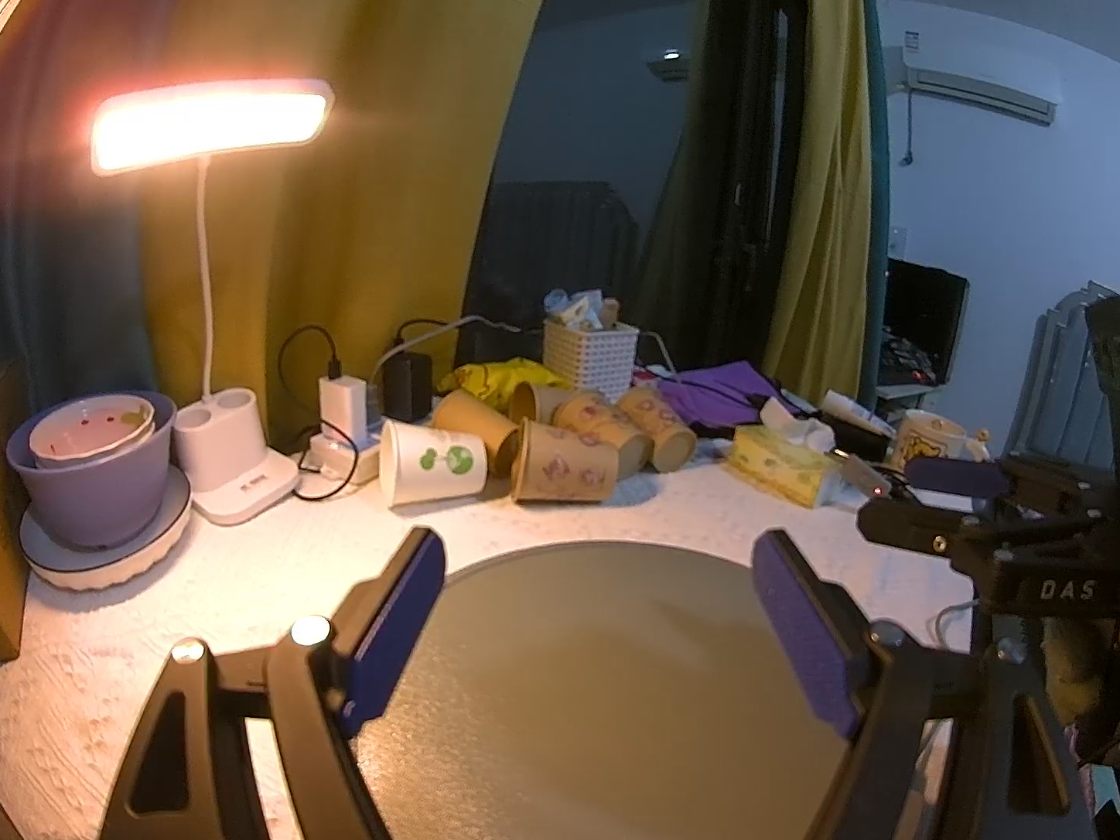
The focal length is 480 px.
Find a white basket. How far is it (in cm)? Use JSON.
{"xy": [595, 361], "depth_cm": 61.0}
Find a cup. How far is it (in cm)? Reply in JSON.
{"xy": [424, 462], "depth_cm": 36.4}
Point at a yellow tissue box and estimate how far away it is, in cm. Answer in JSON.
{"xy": [797, 472], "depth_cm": 46.3}
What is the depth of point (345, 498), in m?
0.372
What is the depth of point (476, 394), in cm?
53.2
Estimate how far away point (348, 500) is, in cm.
37.3
